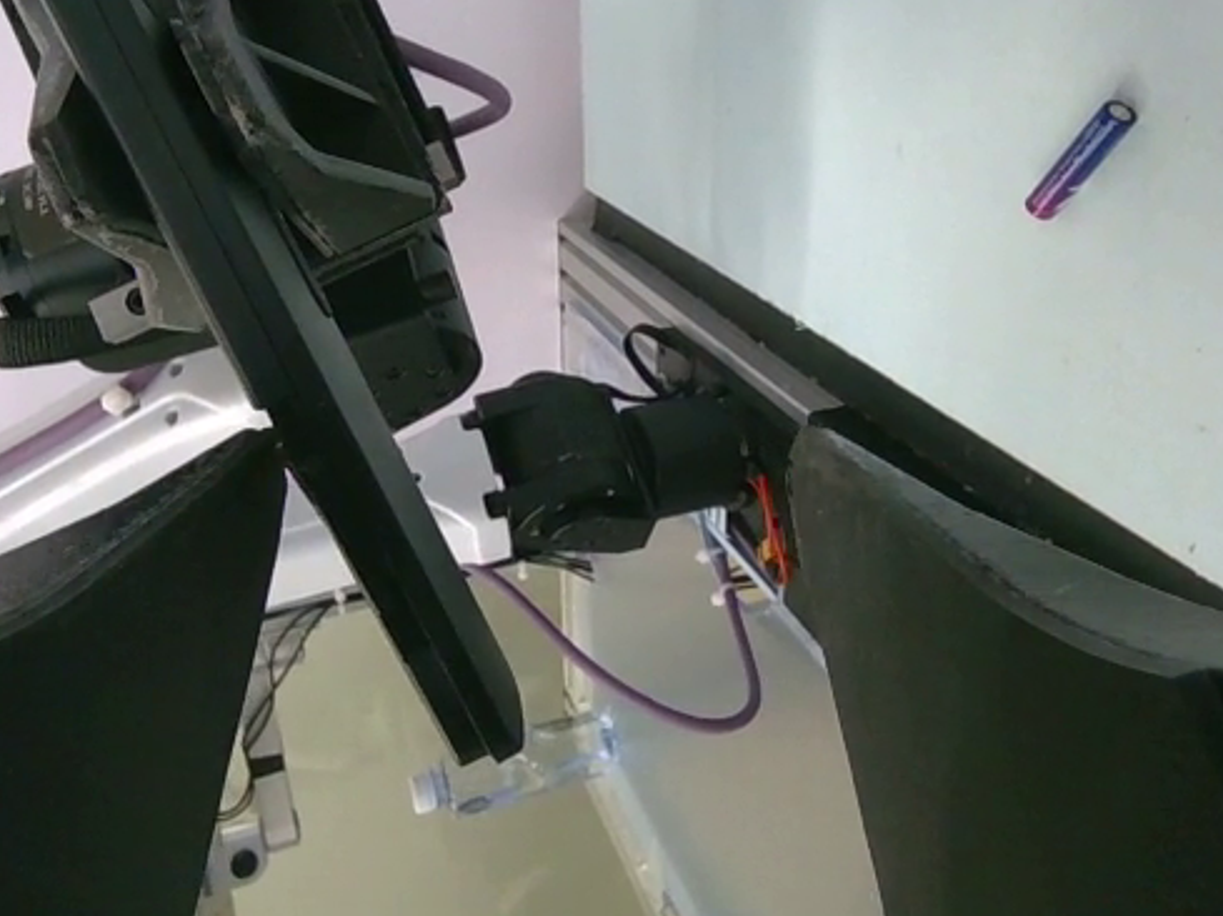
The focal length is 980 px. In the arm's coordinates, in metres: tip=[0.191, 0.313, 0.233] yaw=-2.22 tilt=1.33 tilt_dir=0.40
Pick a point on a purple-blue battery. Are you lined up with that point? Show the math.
Purple-blue battery: at (1114, 121)
Going straight down, the gripper lands at: (536, 444)
Error right in the picture ~ -0.093 m (measured parallel to the ground, though from here the point appears right of the landing spot)
Error up in the picture ~ 0.023 m
Picture right, in the arm's axes = (cos(yaw), sin(yaw)) = (cos(-2.22), sin(-2.22)) = (-0.605, -0.797)
Picture up, in the arm's axes = (-sin(yaw), cos(yaw)) = (0.797, -0.605)
Move = error right * picture right + error up * picture up = -0.093 * (-0.605, -0.797) + 0.023 * (0.797, -0.605) = (0.075, 0.060) m
Target = tip + move = (0.191, 0.313) + (0.075, 0.060) = (0.266, 0.373) m
Distance to move = sqrt(0.075**2 + 0.060**2) = 0.096 m
Lined up (within 0.02 m)? 0.096 >= 0.02, so no
